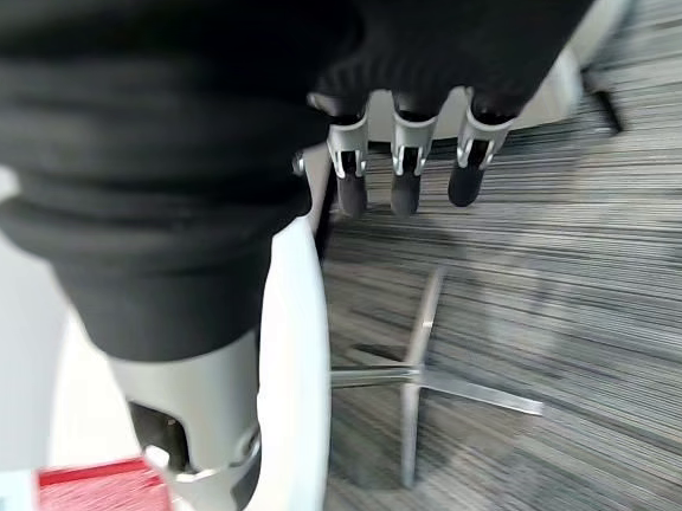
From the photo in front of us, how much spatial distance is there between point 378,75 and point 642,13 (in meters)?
0.765

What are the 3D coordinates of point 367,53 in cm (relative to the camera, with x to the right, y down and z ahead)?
(0.4, -3.3, 6.5)

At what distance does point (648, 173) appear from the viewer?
0.550 m

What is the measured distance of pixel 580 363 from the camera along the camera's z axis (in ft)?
1.831

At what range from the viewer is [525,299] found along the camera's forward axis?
63.2 centimetres

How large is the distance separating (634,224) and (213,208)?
0.667m

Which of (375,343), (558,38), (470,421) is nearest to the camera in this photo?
(558,38)

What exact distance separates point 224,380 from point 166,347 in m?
0.016

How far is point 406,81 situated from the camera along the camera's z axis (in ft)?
0.243

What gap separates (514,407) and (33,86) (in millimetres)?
698

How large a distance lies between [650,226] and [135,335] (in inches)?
26.47

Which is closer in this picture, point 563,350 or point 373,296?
point 563,350

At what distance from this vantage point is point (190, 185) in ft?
0.174

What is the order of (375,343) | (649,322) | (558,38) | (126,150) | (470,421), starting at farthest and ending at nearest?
(375,343) → (470,421) → (649,322) → (558,38) → (126,150)

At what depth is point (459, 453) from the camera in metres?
0.652

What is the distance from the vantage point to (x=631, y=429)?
50.0 cm

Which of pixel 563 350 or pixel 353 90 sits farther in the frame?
pixel 563 350

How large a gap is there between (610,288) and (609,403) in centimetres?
16.8

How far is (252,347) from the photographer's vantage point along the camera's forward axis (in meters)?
0.083

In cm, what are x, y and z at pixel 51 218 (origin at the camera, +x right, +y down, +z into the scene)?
(-4.2, -0.5, 5.4)

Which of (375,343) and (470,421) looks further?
(375,343)

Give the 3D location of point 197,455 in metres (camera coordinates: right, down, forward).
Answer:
(-0.034, 0.048, 0.085)

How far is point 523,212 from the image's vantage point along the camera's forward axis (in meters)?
0.663
